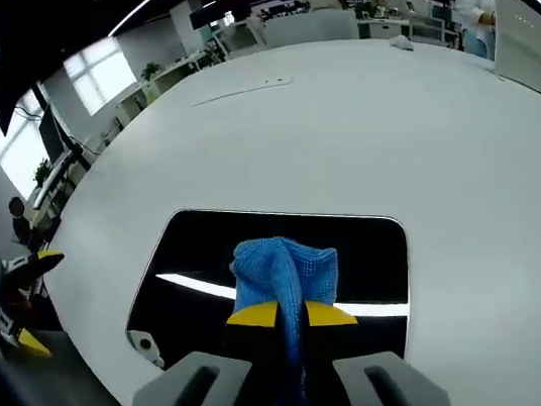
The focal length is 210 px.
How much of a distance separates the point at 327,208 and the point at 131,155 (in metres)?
0.478

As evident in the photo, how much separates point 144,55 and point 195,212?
602.1 cm

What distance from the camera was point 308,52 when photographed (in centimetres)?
58.8

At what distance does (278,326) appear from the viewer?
85mm

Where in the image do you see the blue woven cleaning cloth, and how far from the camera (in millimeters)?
(284, 271), 112 millimeters

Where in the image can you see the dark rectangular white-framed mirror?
(360, 256)

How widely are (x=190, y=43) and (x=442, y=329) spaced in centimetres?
610.5

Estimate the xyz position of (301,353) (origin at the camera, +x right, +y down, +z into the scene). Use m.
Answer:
(0.014, 0.070, 0.080)

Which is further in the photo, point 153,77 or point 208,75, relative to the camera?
point 153,77

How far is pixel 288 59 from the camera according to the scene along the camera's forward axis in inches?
22.30

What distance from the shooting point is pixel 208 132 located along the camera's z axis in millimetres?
346

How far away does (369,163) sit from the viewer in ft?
0.652

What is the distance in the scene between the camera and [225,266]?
0.546ft

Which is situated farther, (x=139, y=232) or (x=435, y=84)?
(x=435, y=84)

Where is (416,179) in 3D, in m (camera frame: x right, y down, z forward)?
(0.140, -0.024, 0.169)

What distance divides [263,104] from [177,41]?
623.7cm

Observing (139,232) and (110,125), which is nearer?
(139,232)

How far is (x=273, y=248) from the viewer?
0.407 feet

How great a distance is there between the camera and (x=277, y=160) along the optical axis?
0.241 meters
